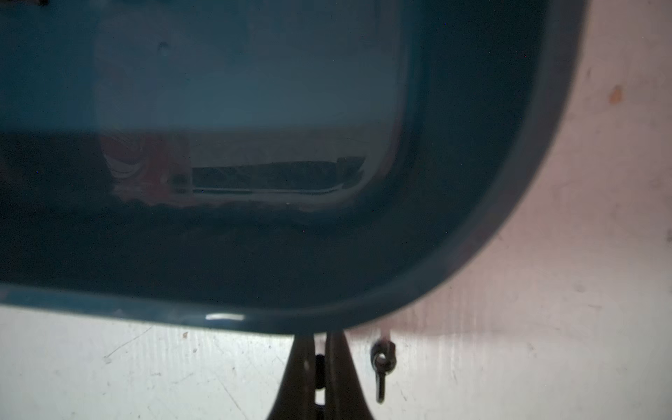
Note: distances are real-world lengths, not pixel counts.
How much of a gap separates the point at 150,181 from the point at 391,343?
14.0 centimetres

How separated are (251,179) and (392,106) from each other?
0.07m

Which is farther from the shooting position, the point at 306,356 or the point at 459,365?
the point at 459,365

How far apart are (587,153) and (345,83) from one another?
100 mm

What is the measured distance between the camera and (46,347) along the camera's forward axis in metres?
0.14

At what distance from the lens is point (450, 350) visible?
11.1 centimetres

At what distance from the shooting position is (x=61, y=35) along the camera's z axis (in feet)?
0.37

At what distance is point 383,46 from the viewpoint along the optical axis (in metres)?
0.10

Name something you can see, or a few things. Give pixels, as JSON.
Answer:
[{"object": "small black wing nut", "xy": [319, 363]}]

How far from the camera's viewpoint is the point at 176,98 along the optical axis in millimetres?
110

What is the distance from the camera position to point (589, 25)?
0.09 metres

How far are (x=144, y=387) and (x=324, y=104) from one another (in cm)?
17.6

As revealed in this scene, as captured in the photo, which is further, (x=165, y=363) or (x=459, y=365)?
(x=165, y=363)

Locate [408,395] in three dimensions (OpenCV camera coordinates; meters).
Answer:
(0.041, 0.086, 0.116)

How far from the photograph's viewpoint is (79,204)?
0.12 m

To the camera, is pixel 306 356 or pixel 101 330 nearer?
pixel 306 356

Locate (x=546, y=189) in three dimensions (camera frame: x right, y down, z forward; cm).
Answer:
(9.2, -0.8, 9.7)

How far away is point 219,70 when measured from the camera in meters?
0.11
